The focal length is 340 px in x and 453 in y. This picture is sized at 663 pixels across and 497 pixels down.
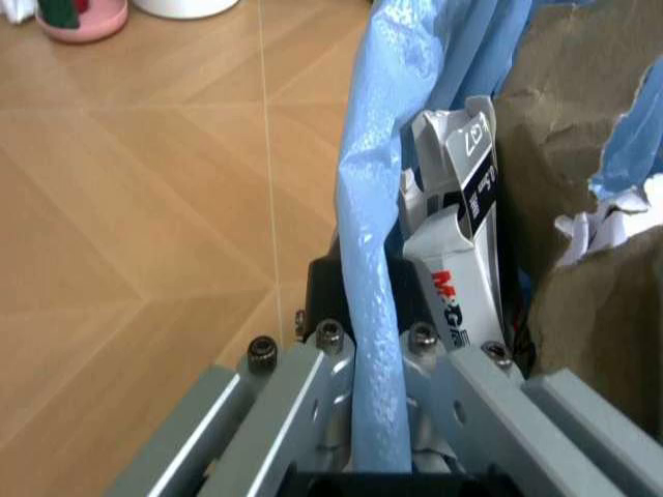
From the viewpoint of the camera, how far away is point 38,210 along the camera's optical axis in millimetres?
590

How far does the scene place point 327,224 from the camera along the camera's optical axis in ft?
2.069

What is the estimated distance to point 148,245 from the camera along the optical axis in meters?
0.569

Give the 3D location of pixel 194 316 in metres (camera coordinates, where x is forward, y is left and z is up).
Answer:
(0.510, 0.208, -0.075)

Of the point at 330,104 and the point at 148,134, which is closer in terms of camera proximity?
the point at 148,134

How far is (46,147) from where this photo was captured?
2.190ft

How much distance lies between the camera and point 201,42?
0.901 meters

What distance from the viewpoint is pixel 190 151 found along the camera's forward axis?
69.3 centimetres

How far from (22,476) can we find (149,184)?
1.265 feet

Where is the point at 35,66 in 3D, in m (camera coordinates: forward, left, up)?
(0.787, 0.701, 0.329)

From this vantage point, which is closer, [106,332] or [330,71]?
[106,332]

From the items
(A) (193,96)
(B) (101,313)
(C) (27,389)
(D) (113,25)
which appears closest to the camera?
(C) (27,389)

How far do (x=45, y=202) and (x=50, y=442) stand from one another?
35.5 cm

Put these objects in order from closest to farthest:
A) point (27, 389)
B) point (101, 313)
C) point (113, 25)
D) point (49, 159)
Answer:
1. point (27, 389)
2. point (101, 313)
3. point (49, 159)
4. point (113, 25)

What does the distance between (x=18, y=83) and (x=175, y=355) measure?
2.271 ft

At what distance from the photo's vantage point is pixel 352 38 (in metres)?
0.989

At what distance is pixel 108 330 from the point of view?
0.489 m

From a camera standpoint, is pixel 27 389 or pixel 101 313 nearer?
pixel 27 389

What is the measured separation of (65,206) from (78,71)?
0.349 m

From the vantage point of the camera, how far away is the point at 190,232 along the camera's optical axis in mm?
590

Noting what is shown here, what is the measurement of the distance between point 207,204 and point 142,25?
0.577 metres

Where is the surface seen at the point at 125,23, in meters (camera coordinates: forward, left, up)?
(0.915, 0.566, 0.473)

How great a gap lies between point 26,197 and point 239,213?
0.388 meters
